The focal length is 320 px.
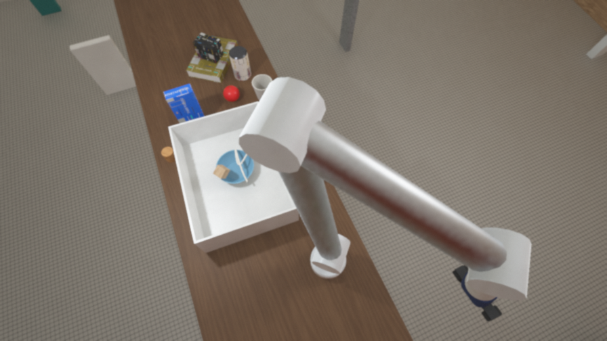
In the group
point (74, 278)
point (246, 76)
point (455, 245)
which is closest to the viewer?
point (455, 245)

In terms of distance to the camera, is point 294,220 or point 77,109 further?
point 77,109

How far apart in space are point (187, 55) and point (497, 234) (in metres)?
1.277

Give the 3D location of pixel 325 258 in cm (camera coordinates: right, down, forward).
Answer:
(5.5, 21.9, 80.9)

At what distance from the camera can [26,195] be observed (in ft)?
6.677

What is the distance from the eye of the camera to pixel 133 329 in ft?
5.623

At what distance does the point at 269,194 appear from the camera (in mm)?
1066

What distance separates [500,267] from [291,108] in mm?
387

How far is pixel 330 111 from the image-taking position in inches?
92.15

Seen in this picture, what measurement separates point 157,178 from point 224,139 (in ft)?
3.814

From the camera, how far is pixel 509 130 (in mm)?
2285

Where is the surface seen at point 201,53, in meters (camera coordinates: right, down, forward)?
(-0.396, -0.454, 1.260)

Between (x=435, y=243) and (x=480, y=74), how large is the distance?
8.264ft

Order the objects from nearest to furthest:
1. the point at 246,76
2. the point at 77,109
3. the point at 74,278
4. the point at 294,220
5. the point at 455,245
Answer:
the point at 455,245 → the point at 294,220 → the point at 246,76 → the point at 74,278 → the point at 77,109

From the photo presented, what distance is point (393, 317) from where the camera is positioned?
91.1cm

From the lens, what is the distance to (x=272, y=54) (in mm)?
2580

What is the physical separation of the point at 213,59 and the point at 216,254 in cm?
74.5

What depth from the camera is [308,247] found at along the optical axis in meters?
0.994

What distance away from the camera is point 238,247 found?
0.992 metres

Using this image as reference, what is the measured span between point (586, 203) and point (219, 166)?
2.308 meters

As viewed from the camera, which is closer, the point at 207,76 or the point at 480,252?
the point at 480,252

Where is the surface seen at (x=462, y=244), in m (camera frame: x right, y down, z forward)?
(0.223, 0.104, 0.455)

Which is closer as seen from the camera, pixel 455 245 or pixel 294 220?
pixel 455 245
